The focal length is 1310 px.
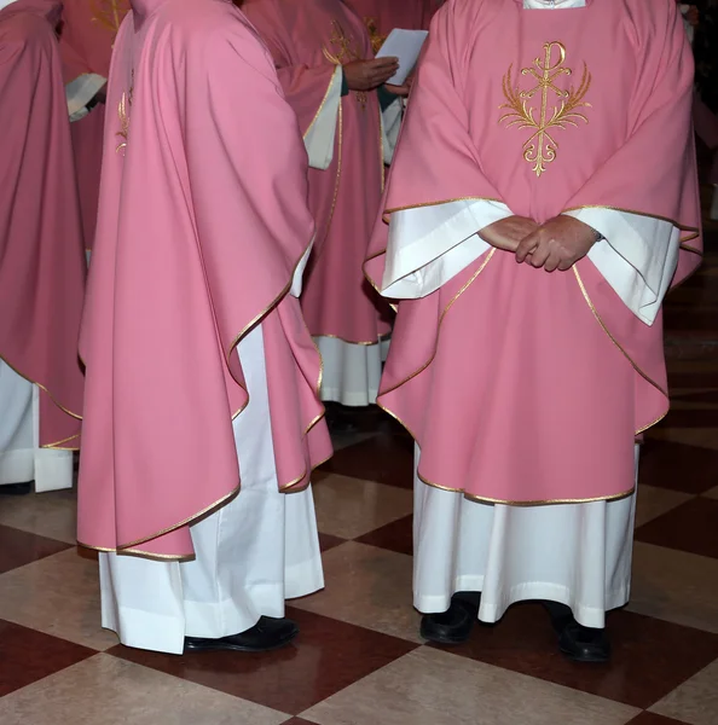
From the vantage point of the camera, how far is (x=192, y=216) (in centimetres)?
302

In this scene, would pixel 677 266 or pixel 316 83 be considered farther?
pixel 316 83

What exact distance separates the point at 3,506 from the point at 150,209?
1762 mm

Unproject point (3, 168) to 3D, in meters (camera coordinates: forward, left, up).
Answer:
(4.32, 1.18, 0.64)

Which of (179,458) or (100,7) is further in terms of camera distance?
(100,7)

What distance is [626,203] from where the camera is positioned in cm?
299

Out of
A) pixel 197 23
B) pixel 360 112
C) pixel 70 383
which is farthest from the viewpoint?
pixel 360 112

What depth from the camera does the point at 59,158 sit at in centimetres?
443

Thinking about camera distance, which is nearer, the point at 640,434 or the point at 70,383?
the point at 640,434

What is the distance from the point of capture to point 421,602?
3.33 metres

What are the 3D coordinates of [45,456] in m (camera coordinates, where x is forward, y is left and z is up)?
(4.51, 1.08, -0.32)

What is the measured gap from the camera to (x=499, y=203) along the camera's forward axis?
3.07 m

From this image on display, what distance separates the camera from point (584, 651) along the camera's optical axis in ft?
10.6

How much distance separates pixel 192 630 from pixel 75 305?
1643 millimetres

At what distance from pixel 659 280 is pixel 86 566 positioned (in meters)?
1.84

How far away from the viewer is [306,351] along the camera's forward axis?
3.21 meters

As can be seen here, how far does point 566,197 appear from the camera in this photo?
123 inches

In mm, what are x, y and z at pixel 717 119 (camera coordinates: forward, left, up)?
(8391, -2298, 1562)

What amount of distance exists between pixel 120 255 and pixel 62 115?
163 cm

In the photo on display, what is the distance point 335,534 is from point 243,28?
5.82 ft

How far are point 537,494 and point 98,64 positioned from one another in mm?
2817

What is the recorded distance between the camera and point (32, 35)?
4316mm

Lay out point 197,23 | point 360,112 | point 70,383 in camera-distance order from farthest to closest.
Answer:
point 360,112, point 70,383, point 197,23
